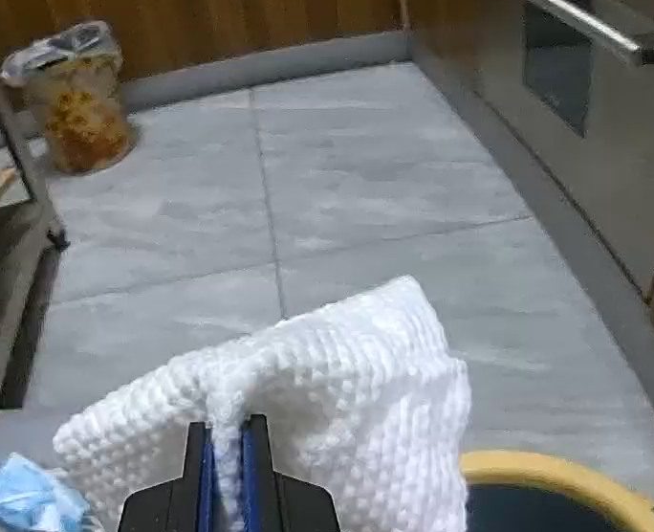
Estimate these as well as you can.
the depth at the spot at (187, 225)?
roughly 104.8 cm

Of the spot at (138, 292) and the spot at (54, 166), which has the smaller depth?
the spot at (138, 292)

Camera-to-spot at (134, 51) range?
roughly 137.3 cm

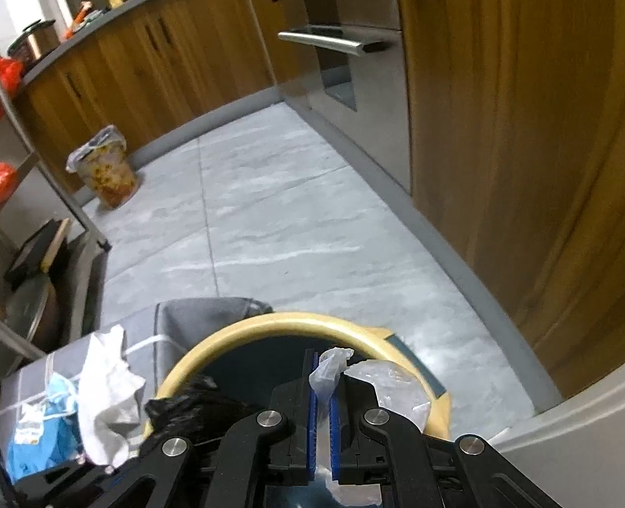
the depth at the spot at (150, 167)?
roughly 126.9 cm

Of the spot at (107, 101) and the spot at (543, 250), which has the smaller depth?
the spot at (543, 250)

Camera-to-spot at (204, 98) range?
roughly 120.8 cm

